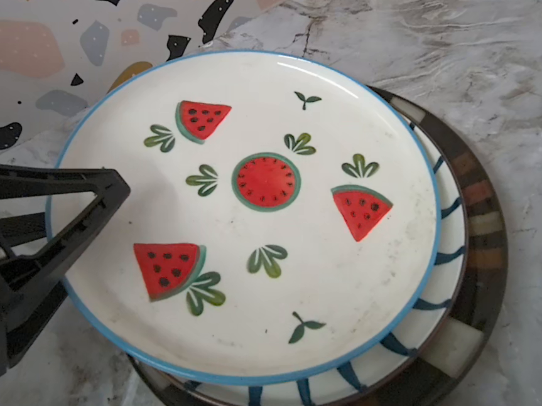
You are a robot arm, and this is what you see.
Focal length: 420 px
Between point (7, 314) and point (498, 139), the more distant from the lens is point (498, 139).
A string stretched from point (187, 251) to point (211, 69) would measure 12 cm.
The Euclidean distance from point (392, 373) to point (250, 137) measures 15 cm.
Of point (250, 76) and point (392, 373), the one nearer the lens is point (392, 373).
Point (211, 69) is at a depth of 28 cm.
Taking depth into account, point (250, 76) and point (498, 139) are 18 cm apart.
Point (250, 137) has a depth from the camera of 27 cm.
From the viewpoint of this photo, point (187, 251) is 23 cm away.
